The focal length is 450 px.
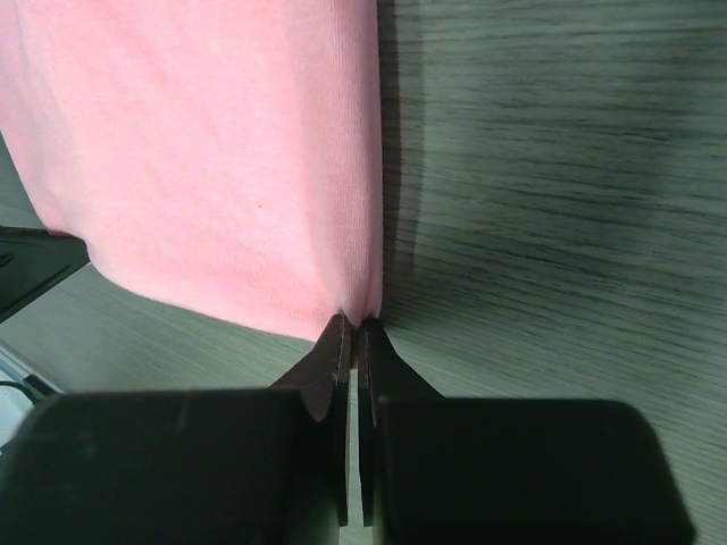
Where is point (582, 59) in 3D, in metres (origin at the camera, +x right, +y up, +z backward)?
(0.043, 0.042, -0.086)

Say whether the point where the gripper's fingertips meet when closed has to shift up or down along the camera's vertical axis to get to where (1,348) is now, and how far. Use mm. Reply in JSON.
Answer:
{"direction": "down", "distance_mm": 78}

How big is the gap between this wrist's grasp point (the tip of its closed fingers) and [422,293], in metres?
0.026

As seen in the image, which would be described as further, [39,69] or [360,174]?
[39,69]

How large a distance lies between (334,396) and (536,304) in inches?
2.55

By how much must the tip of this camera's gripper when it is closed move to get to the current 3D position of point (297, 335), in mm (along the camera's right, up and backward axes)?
(-23, -6, -18)

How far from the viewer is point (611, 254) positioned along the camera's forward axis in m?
0.101

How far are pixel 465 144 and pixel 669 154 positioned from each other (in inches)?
1.66

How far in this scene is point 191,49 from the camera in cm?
13.0

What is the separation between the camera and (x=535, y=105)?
0.311 ft

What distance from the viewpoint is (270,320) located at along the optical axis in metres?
0.171

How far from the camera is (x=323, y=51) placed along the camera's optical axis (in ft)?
0.351

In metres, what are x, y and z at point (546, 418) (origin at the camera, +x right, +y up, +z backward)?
(0.014, -0.011, -0.033)

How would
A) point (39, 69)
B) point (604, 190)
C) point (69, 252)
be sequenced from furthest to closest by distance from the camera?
point (69, 252)
point (39, 69)
point (604, 190)

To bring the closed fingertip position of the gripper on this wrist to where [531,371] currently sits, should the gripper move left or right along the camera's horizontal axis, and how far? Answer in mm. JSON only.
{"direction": "right", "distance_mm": 51}

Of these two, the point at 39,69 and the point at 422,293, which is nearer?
the point at 422,293

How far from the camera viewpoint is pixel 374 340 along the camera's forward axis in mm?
115

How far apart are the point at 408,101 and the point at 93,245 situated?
0.627 feet

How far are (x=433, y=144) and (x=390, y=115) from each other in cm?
1.4

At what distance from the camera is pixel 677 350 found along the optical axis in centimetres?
10.2

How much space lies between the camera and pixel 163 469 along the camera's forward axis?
0.102 ft

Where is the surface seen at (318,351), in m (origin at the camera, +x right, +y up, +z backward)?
(-0.011, -0.019, -0.105)

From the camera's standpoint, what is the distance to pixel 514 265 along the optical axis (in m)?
0.115

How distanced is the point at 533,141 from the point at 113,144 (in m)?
0.159

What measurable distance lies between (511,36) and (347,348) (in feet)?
0.262

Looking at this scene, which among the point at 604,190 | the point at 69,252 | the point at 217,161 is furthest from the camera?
the point at 69,252

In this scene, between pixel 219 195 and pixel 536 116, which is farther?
pixel 219 195
